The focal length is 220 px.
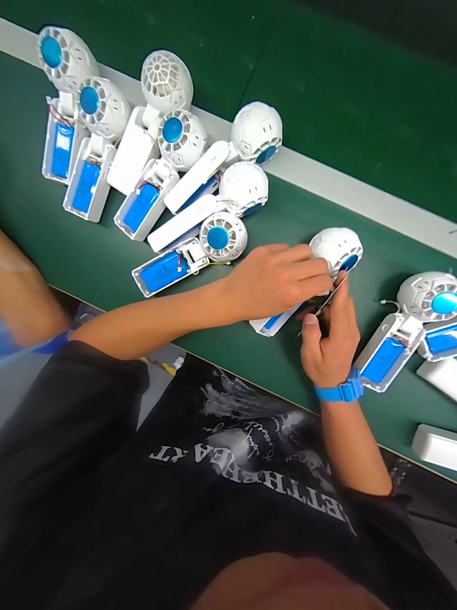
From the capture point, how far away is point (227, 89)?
0.309 metres

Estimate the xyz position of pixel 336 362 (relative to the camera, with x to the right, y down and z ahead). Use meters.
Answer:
(0.131, 0.070, 0.266)

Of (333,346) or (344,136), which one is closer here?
(333,346)

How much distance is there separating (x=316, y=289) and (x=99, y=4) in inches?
19.97

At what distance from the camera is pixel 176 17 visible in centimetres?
30.7

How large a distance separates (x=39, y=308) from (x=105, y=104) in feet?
0.982

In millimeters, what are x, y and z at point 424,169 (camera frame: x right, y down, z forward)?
(282, -195, 311)

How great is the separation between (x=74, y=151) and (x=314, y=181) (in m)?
0.344

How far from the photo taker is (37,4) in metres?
0.304

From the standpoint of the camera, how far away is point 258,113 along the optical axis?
0.243 m

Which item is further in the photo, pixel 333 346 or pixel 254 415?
pixel 254 415

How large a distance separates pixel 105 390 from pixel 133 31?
511 mm

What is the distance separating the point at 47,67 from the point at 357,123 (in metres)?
0.411

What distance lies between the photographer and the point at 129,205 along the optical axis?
313 millimetres

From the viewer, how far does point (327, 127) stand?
0.315 m

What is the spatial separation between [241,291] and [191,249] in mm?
112

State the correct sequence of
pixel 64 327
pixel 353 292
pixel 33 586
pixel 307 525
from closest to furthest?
pixel 33 586, pixel 307 525, pixel 353 292, pixel 64 327

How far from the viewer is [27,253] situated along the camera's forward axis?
0.357 meters

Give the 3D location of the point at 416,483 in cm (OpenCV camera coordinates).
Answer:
(53.7, 51.0, 63.3)

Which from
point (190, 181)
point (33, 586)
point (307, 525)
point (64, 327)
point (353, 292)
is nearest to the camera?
point (33, 586)

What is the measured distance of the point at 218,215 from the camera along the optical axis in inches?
10.86

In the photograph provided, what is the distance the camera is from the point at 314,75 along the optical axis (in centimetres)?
29.5

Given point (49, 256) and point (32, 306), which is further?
point (49, 256)
